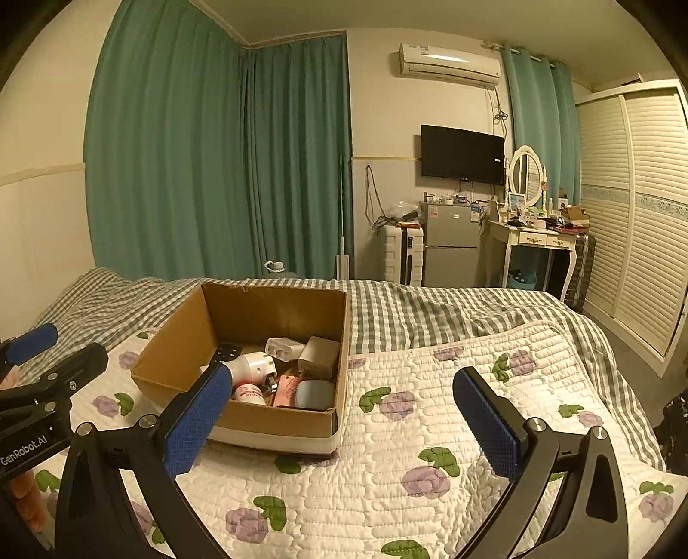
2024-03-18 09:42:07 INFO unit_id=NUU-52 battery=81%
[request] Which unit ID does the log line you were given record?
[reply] NUU-52
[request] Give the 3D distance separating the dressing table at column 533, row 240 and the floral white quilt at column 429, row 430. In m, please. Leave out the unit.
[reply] 1.91
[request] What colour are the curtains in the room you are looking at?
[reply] Teal green
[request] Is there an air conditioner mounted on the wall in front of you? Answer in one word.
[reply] Yes
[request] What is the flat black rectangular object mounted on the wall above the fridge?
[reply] It is a television.
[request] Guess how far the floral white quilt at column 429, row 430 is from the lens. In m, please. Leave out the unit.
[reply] 0.26
